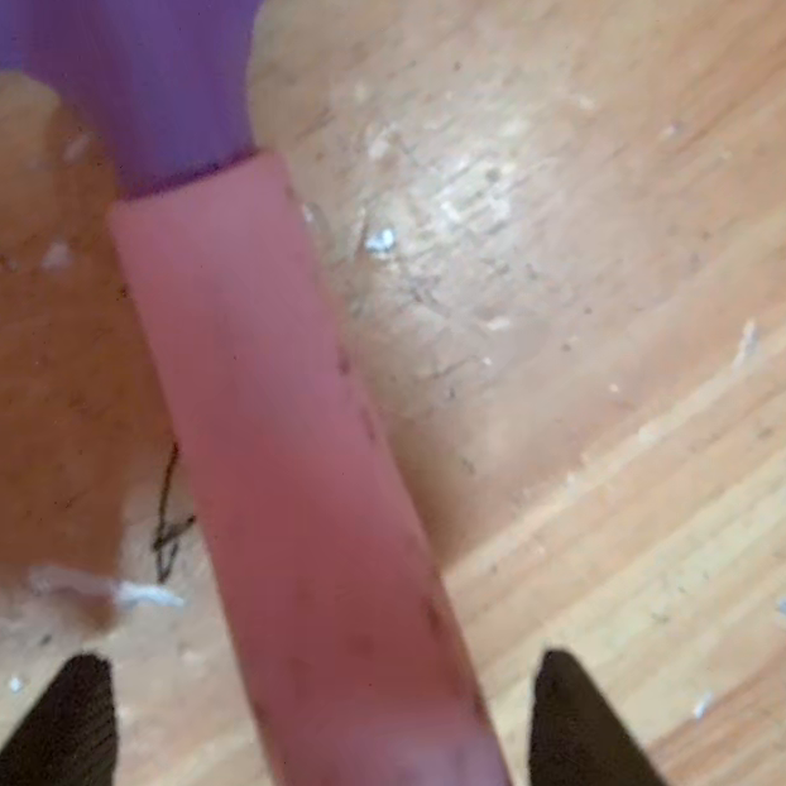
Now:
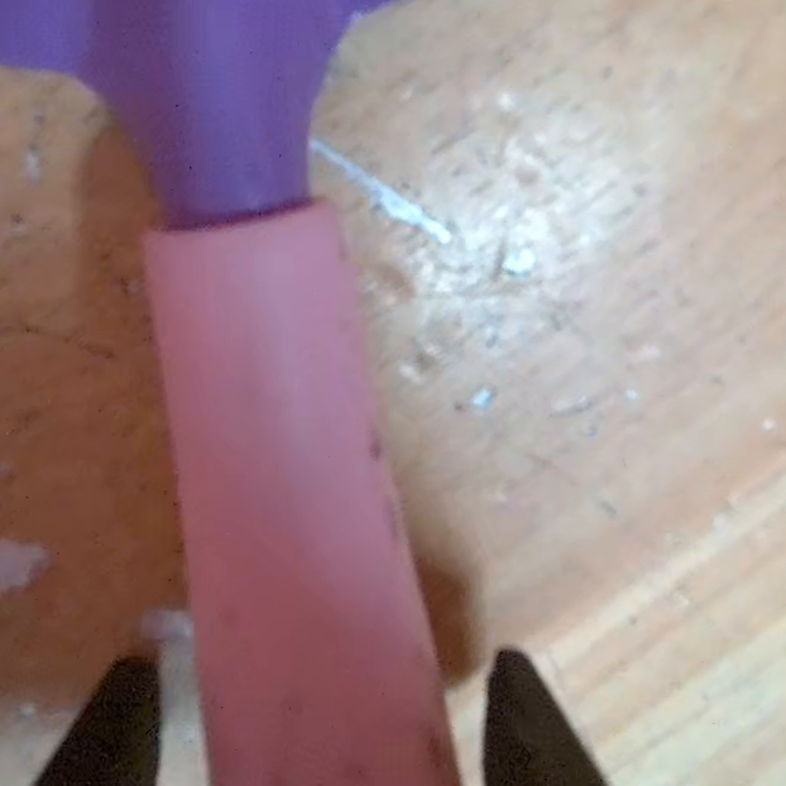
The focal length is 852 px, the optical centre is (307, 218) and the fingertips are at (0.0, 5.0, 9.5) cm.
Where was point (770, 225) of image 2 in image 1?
[611, 207]
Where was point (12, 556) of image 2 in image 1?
out of view
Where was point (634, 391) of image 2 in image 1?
[490, 358]
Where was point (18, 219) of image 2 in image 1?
out of view
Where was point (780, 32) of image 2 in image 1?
[615, 31]
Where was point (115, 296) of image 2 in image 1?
out of view
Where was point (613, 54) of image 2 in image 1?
[462, 51]
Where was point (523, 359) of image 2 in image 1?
[387, 329]
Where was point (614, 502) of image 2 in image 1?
[474, 459]
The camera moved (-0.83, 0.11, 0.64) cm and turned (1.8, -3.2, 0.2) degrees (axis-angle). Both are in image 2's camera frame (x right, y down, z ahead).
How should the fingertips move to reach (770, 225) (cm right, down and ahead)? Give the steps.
Match in image 1: (611, 207)
Lens distortion: small
Without the rotation = (611, 207) rotated by (-1.8, 3.2, -0.2) degrees = (666, 233)
Shift in x = 666 − 770 = -104 px
Pixels from centre = 666 − 307 = 359 px
Depth = (focal length × move right − pixels from centre × move ahead) ÷ shift = (852 × (-0.83) − 359 × 0.64) ÷ (-104) = (-707.16 − 229.76) ÷ (-104) = -936.92 ÷ (-104) = 9.0 cm
Right of the camera = (x − centre x) × depth ÷ focal length = (770 − 307) × 9.0 ÷ 852 = 4.9 cm
Down from the camera = (y − centre y) × depth ÷ focal length = (225 − 218) × 9.0 ÷ 852 = 0.1 cm
From the fingertips = (right, down, depth) − fingertips = (4.9, 0.1, 9.0) − (0.0, 5.0, 9.5) = (4.9, -4.9, -0.5) cm
Between the fingers? no
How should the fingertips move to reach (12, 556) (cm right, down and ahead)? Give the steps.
Match in image 1: out of view, so can't triangulate
Depth by eye ≈ 8.7 cm
Right of the camera ≈ -3.0 cm
Down from the camera ≈ 3.2 cm
From the fingertips = (right, down, depth) − fingertips = (-3.0, 3.2, 8.7) − (0.0, 5.0, 9.5) = (-3.0, -1.8, -0.8) cm
Between the fingers? no
